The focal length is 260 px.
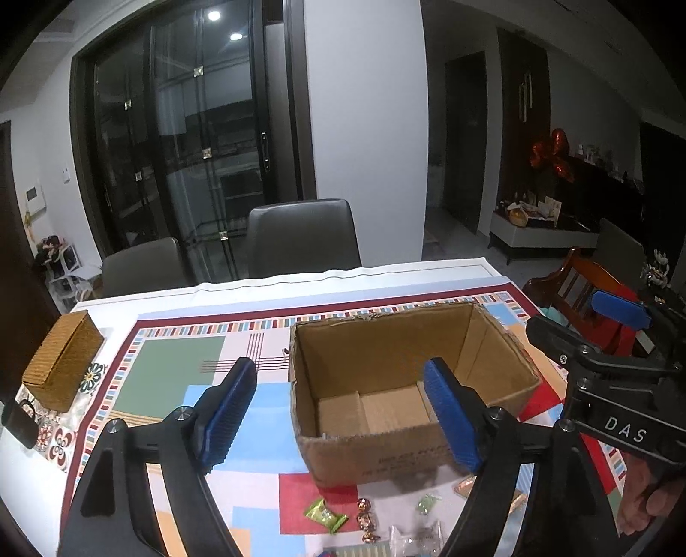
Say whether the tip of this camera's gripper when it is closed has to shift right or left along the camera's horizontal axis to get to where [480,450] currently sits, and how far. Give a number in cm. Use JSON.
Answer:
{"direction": "right", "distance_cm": 4.0}

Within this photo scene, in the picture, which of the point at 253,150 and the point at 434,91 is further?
the point at 434,91

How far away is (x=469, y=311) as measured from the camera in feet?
1.017

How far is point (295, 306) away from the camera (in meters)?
0.564

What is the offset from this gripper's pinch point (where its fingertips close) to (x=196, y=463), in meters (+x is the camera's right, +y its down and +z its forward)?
(-0.041, 0.015, -0.075)

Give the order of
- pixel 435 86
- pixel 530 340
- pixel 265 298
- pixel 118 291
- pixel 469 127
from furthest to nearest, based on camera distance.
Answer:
1. pixel 435 86
2. pixel 469 127
3. pixel 118 291
4. pixel 265 298
5. pixel 530 340

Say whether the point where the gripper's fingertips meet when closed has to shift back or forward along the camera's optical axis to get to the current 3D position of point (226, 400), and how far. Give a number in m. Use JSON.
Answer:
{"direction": "back", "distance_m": 0.048}

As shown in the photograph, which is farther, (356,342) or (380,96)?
(380,96)

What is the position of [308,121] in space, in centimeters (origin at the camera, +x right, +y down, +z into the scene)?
(-15.2, -81.3, 106.3)

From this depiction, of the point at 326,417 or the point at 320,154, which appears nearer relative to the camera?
the point at 326,417

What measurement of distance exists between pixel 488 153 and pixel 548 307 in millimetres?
2124

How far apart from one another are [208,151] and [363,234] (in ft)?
3.271

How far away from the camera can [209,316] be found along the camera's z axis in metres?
0.548

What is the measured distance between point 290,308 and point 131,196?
1585mm

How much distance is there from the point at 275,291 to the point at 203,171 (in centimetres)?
110.2

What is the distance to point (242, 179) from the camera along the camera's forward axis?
4.246 feet

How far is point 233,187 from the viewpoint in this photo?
4.320 feet

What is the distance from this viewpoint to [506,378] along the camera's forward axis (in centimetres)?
24.4

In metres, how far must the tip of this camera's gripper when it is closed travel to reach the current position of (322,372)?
0.217

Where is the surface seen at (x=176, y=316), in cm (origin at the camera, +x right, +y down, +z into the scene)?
(-39.8, 6.2, 55.1)

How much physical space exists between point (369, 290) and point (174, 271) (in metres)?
0.610

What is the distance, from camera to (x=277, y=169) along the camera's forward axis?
4.181 feet

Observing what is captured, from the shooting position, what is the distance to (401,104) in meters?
1.031

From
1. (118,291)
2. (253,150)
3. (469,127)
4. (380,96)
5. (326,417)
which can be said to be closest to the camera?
(326,417)

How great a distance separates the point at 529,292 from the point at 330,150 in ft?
3.467

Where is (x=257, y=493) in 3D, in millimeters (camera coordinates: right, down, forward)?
(-102, 252, 245)

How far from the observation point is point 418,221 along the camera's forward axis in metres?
1.409
